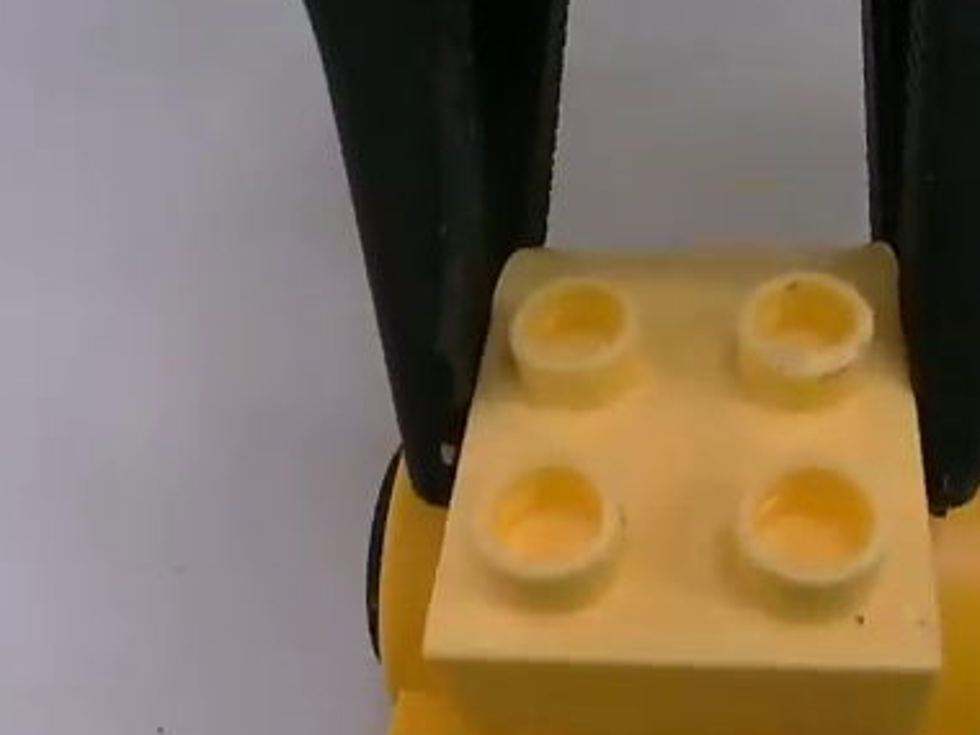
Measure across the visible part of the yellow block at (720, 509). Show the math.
True size ≈ 3.4 cm
Edges: (450, 509), (924, 509)
Apparent size = 924 - 450 = 474 px
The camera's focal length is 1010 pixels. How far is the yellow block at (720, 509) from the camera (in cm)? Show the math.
Distance = focal length × true size / apparent size = 1010 × 3.4 / 474 = 7.2 cm
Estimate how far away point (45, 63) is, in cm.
18.2
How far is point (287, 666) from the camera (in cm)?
11.4
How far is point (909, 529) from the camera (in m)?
0.07
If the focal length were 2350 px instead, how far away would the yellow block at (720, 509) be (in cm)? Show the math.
Distance = focal length × true size / apparent size = 2350 × 3.4 / 474 = 16.9 cm
